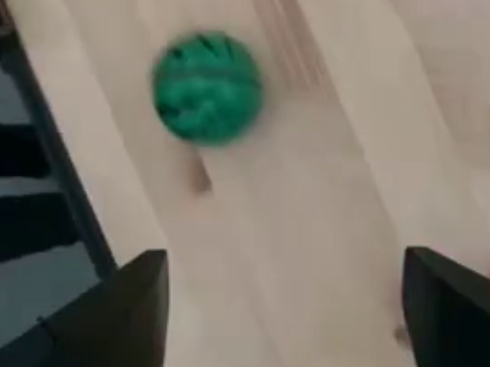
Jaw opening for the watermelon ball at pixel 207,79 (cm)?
5.7 cm

